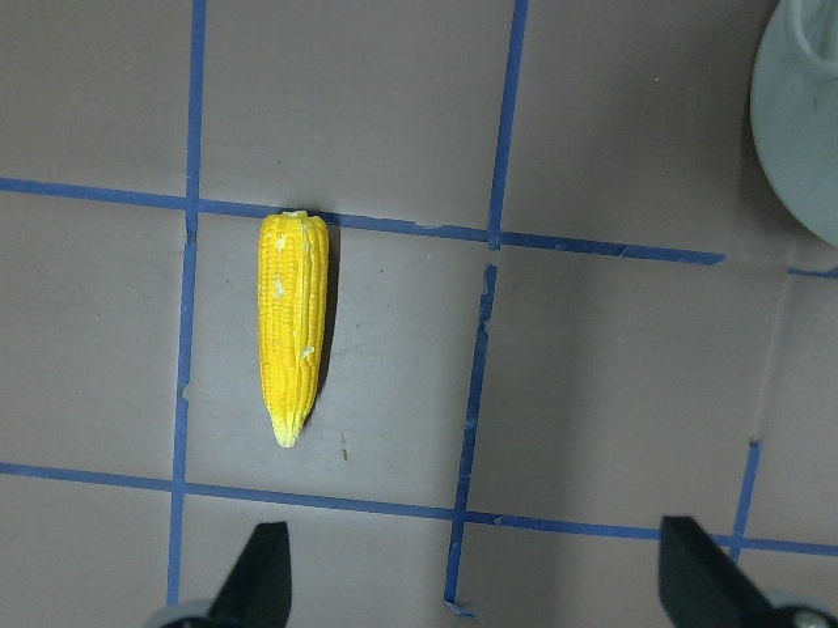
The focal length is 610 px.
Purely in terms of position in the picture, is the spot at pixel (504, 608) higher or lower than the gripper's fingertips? Lower
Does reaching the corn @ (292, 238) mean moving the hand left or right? Left
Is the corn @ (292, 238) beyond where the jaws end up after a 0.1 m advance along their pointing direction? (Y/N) Y
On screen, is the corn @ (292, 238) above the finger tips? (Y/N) Y
